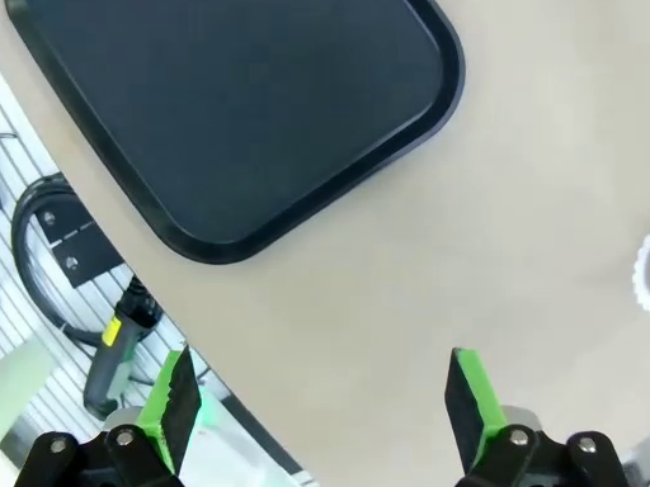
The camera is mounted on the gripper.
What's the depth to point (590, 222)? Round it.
0.33 m
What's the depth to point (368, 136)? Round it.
0.32 m
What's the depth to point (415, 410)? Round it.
0.39 m
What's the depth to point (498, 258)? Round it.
0.35 m
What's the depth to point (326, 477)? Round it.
0.42 m
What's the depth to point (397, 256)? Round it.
0.35 m
